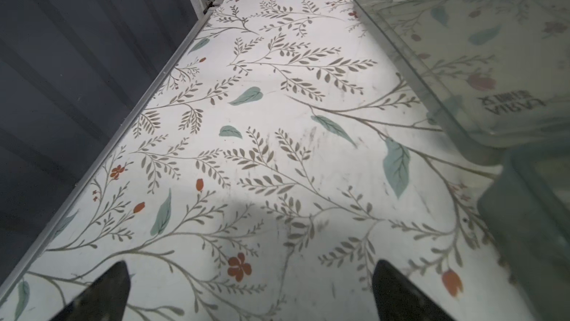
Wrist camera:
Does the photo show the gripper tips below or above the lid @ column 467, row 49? below
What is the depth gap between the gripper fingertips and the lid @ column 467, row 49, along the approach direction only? 13.4 centimeters
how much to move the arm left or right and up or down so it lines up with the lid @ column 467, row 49 right: 16.9 centimeters; up: 5.8 centimeters
